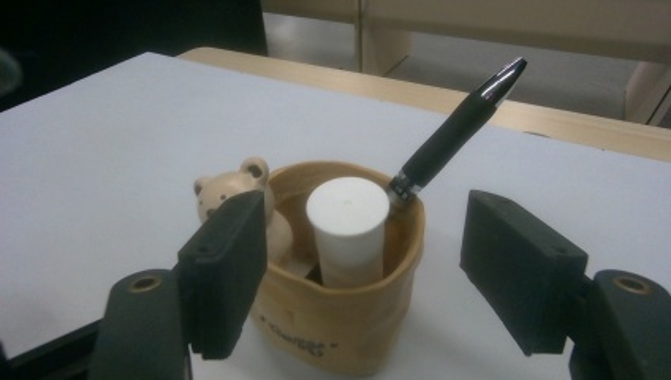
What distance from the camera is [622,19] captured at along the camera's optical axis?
117.5 cm

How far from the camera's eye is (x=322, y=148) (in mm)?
308

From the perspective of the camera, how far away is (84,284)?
214 millimetres

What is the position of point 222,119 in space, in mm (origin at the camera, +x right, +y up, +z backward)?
(-117, 75, -358)

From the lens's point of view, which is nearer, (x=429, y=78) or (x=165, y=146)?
(x=165, y=146)

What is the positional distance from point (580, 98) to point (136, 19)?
6.251 feet

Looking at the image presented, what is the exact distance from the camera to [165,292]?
6.2 cm

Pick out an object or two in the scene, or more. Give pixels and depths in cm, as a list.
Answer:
- black pen [454, 132]: 12.6 cm
- white cylinder [348, 227]: 10.6 cm
- tan holder [341, 315]: 12.2 cm

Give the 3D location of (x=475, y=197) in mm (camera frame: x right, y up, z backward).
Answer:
(38, -2, -92)

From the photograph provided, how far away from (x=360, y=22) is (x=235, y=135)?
58.29 inches

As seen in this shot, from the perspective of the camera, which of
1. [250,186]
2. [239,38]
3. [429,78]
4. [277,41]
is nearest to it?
[250,186]

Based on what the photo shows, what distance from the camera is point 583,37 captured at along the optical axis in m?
1.257

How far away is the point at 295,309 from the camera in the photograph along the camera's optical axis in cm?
12.8

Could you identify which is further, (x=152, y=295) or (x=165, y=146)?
(x=165, y=146)

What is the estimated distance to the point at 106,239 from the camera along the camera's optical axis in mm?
241

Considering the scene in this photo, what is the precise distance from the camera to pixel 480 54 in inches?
83.71

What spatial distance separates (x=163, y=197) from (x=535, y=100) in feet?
6.128

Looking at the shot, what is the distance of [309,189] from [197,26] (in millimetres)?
1106
